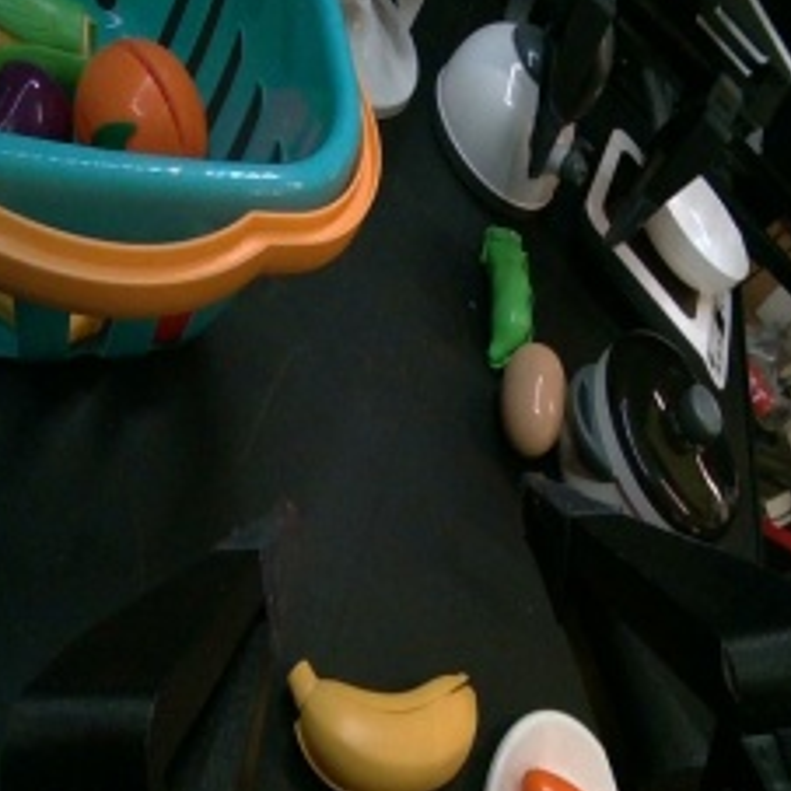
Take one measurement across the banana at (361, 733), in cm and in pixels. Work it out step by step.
Actual size ≈ 8.3 cm
Opposite edges: (294, 727), (472, 743)
Apparent size = √((472 - 294)² + (743 - 727)²) = 179 px
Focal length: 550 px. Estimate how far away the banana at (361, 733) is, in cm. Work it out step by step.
Depth = focal length · actual size / apparent size = 550 · 8.3 / 179 = 25.5 cm
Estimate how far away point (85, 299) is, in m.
0.134
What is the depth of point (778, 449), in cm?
104.7
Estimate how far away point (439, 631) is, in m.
0.306
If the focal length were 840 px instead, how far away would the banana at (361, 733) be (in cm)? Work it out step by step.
Depth = focal length · actual size / apparent size = 840 · 8.3 / 179 = 38.9 cm
